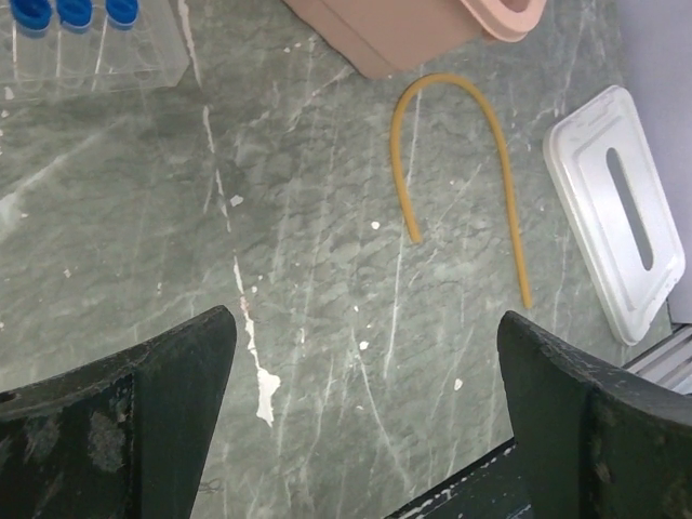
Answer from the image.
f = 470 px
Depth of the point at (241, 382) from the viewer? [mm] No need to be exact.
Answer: approx. 308 mm
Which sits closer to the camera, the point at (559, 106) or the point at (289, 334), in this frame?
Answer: the point at (289, 334)
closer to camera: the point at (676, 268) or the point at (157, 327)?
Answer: the point at (157, 327)
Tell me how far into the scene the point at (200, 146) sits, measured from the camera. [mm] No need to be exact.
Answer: approx. 308 mm
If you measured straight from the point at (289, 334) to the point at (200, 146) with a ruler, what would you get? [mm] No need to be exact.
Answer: approx. 137 mm
